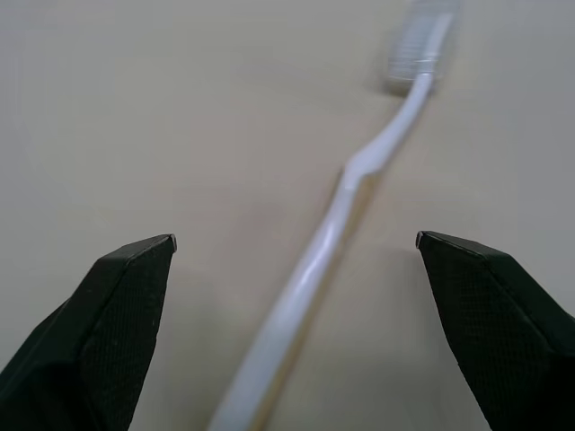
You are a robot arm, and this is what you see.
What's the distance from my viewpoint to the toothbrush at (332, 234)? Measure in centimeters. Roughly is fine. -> 11 centimeters
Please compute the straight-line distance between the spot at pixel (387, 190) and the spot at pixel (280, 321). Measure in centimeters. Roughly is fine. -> 5 centimeters
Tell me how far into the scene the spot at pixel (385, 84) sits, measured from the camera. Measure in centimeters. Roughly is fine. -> 14 centimeters
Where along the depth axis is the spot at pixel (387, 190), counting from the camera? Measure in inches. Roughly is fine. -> 5 inches
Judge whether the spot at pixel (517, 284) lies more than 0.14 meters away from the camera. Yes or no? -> no
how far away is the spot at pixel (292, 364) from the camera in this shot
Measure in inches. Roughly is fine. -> 4 inches
